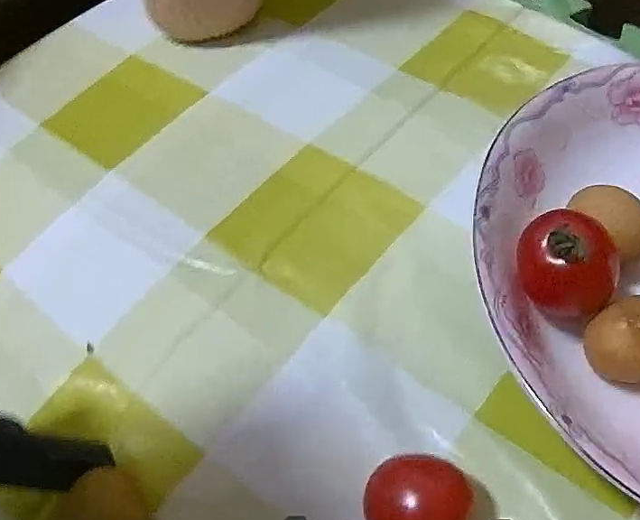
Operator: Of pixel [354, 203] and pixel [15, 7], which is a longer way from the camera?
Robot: pixel [15, 7]
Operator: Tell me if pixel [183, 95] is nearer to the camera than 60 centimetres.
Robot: yep
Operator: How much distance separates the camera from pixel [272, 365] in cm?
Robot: 20.6 centimetres
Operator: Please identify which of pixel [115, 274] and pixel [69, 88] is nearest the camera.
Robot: pixel [115, 274]
